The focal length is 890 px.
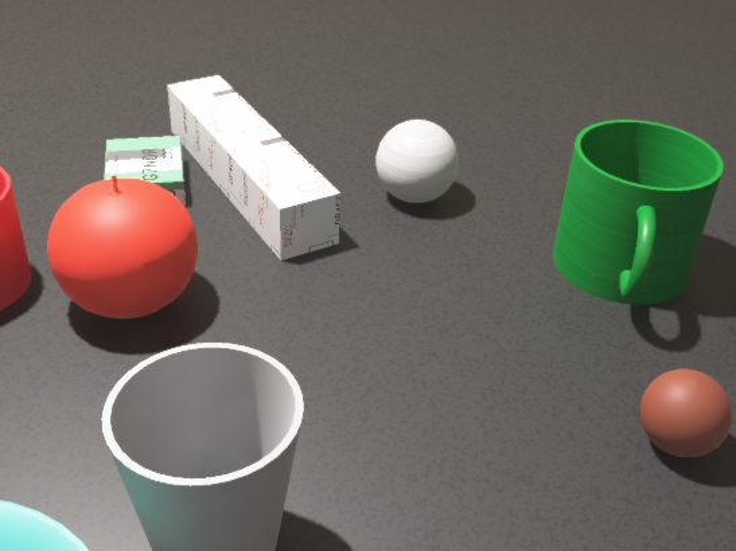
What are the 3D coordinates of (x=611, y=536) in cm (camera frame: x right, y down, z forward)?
(11.0, 11.8, 40.1)

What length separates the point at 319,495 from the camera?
41.3cm

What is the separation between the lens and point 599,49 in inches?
34.00

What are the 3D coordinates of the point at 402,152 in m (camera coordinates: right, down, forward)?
(0.023, -0.081, 0.585)

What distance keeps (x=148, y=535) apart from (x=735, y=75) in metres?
0.699

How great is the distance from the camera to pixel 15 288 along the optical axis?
51.3cm

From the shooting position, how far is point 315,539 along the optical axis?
39.3cm

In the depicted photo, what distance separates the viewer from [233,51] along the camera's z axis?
32.21 inches

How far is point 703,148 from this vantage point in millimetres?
539

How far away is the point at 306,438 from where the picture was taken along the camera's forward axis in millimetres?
441

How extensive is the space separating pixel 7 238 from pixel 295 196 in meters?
0.166

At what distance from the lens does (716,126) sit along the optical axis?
73.8cm

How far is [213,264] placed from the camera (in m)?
0.554

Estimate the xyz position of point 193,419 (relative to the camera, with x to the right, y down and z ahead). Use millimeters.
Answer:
(-76, 63, 386)
